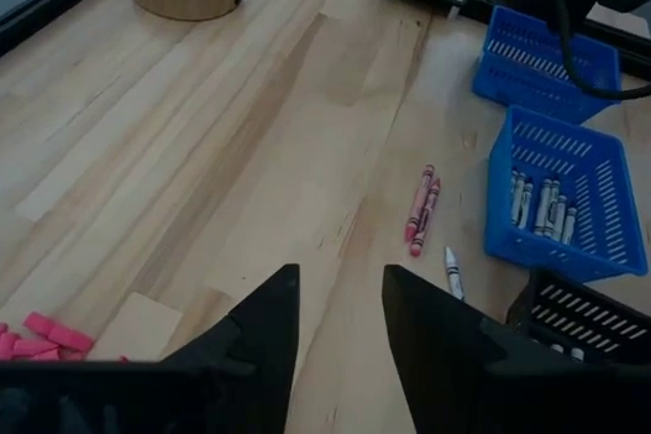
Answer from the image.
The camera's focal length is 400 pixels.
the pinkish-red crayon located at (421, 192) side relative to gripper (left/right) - right
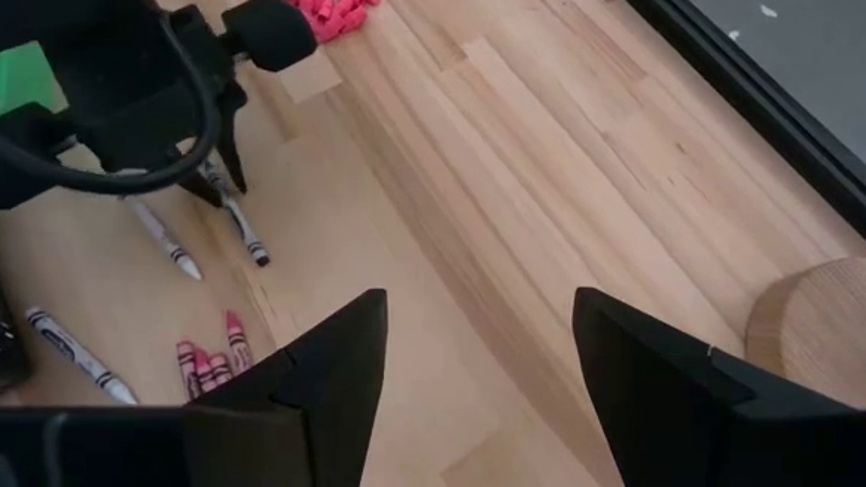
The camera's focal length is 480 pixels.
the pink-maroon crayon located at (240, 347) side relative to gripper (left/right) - left
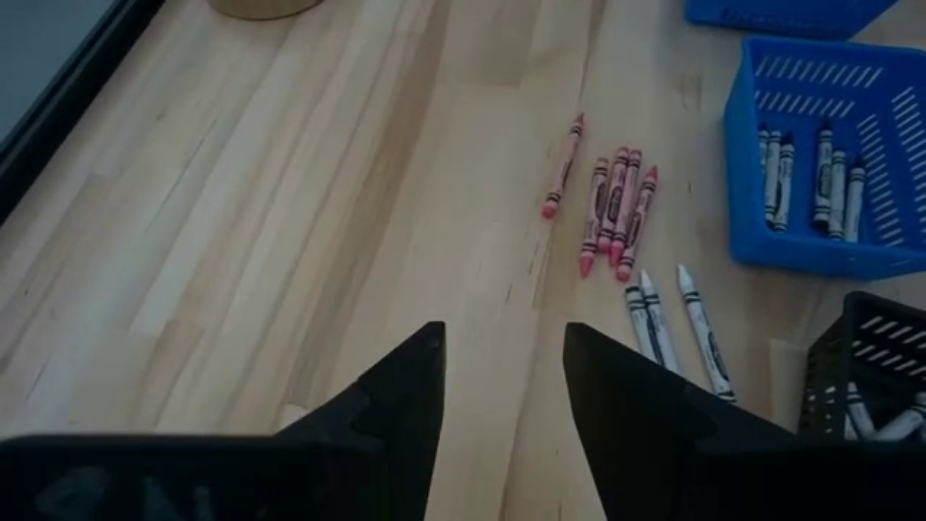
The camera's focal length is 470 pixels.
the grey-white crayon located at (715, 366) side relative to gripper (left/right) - right
